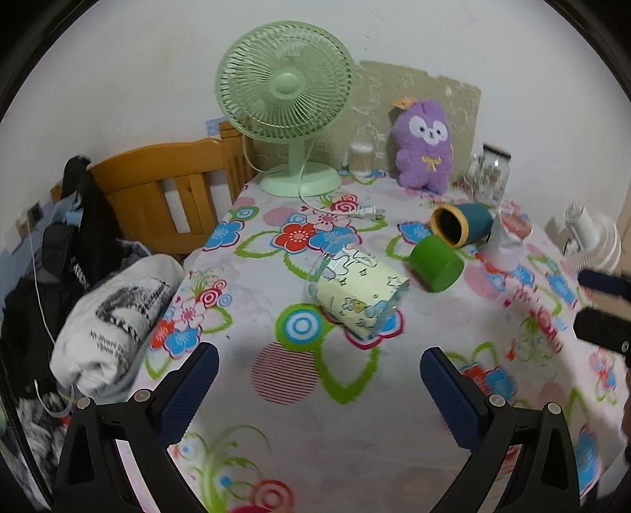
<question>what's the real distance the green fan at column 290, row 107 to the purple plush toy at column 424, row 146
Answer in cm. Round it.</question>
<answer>30 centimetres</answer>
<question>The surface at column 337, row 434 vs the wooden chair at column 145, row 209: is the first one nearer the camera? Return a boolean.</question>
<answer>true</answer>
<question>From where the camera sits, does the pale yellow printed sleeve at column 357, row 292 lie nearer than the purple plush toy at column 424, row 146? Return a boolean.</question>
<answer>true</answer>
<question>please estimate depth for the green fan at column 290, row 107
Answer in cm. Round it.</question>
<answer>30 centimetres</answer>
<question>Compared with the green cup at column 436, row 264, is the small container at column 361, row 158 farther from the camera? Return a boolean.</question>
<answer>true</answer>
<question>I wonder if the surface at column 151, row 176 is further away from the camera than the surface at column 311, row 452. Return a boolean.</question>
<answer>true</answer>
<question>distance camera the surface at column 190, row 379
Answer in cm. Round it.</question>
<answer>8 centimetres</answer>
